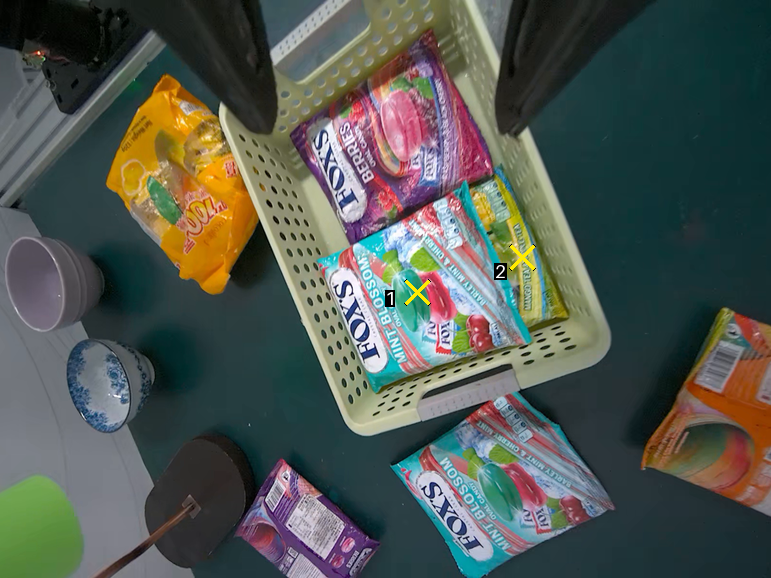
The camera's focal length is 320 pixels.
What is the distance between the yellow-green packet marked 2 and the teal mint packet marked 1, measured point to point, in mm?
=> 90mm.
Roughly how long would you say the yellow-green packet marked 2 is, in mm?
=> 120mm.
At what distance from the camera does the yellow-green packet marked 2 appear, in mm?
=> 267mm.
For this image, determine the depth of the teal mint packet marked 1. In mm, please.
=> 275mm.
